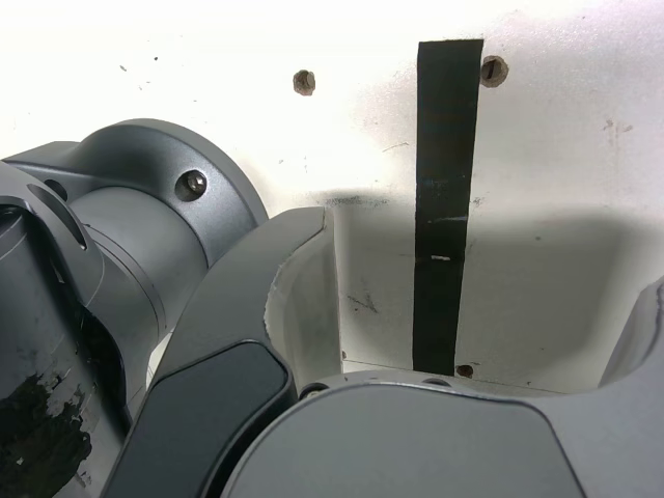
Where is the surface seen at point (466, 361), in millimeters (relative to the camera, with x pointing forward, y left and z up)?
(194, -66, -54)

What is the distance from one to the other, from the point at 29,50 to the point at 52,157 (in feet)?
0.15

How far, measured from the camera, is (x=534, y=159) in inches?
5.47

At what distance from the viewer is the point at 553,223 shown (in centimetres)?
14.8

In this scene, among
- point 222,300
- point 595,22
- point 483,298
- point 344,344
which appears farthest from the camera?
point 344,344

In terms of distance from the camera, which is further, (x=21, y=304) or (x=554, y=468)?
(x=21, y=304)

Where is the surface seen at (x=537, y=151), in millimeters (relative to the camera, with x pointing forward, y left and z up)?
(137, -71, 33)

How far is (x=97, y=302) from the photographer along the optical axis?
0.395 ft

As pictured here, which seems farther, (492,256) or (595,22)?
(492,256)

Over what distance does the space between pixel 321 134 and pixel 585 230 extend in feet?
0.34

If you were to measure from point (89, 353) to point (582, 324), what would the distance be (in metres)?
0.18

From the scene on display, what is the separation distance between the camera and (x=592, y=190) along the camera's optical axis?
0.456 feet

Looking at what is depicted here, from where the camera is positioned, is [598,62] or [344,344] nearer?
[598,62]

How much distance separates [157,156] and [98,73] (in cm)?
4.6

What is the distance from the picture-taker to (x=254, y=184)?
6.87 inches

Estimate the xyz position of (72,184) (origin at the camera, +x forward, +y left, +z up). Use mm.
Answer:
(165, 106, 27)

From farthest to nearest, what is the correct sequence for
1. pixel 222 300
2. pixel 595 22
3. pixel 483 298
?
1. pixel 483 298
2. pixel 595 22
3. pixel 222 300

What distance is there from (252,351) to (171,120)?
132 millimetres

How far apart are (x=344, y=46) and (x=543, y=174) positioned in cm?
8.2

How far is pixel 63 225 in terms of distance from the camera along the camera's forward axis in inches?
4.43

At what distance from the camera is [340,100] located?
0.15m

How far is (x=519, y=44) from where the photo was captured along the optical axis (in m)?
0.12

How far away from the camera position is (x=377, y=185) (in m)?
0.16
